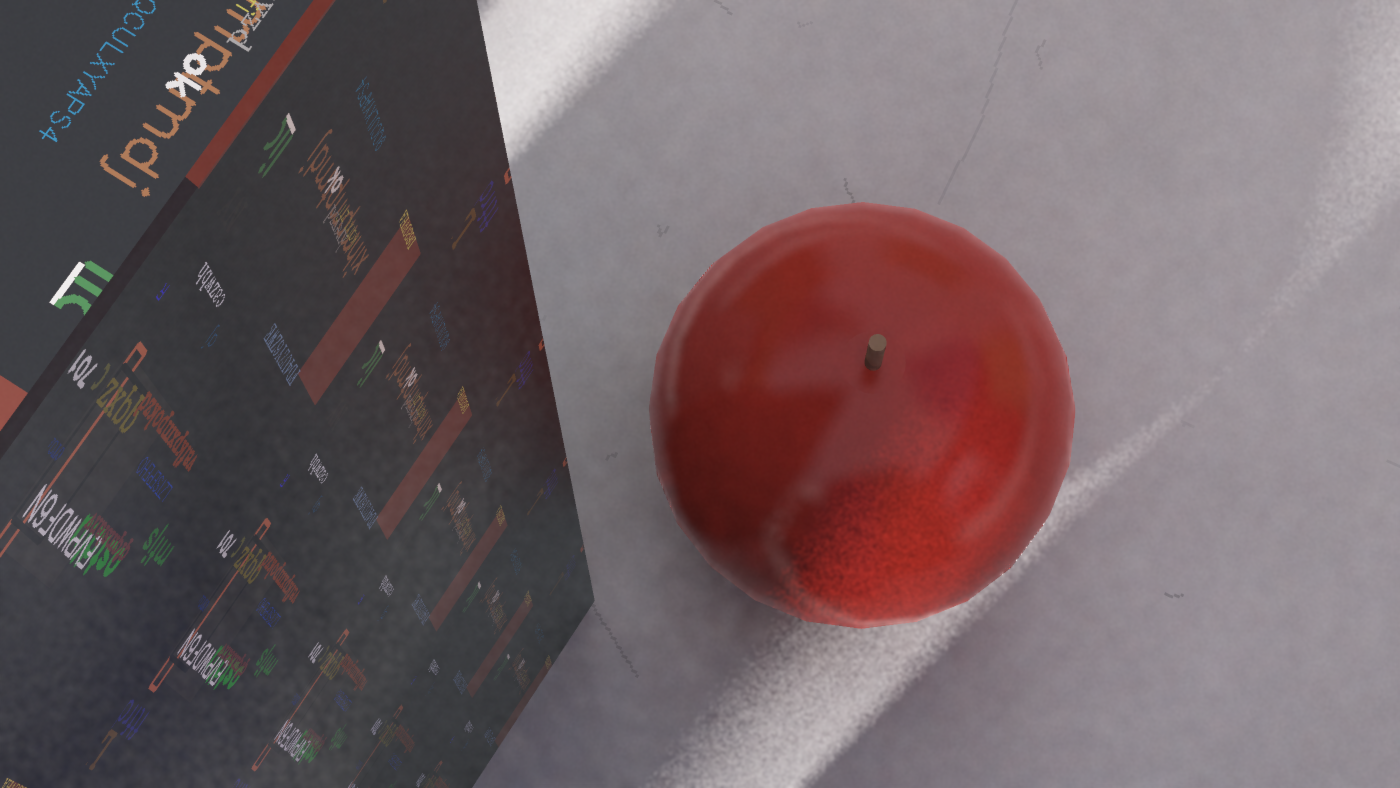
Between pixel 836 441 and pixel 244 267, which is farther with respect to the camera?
pixel 836 441

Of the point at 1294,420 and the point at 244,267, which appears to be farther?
the point at 1294,420

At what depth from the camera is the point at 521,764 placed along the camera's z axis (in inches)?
16.91

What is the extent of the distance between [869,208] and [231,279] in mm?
228

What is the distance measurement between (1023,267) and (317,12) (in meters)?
0.289

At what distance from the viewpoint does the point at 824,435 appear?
383mm

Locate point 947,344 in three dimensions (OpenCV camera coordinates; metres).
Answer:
(0.036, -0.007, 0.387)

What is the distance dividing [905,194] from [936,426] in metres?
0.081

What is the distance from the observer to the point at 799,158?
1.497 ft

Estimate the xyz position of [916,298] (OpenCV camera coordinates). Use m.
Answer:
(0.031, -0.014, 0.389)

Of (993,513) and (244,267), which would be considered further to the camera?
(993,513)

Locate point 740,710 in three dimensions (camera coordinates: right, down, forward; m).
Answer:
(0.007, 0.051, 0.432)

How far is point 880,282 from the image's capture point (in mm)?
389

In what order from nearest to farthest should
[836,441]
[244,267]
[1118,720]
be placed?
[244,267] → [836,441] → [1118,720]

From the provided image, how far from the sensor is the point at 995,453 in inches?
15.25

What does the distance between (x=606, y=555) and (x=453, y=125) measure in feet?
0.754

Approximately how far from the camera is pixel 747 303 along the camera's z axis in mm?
393

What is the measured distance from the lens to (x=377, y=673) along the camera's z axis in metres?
0.308

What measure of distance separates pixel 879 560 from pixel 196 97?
0.229m

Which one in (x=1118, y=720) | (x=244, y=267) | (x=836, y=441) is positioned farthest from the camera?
(x=1118, y=720)

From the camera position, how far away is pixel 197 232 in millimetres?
175

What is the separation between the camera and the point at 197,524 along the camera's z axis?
0.693 ft

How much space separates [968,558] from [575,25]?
12.7 cm
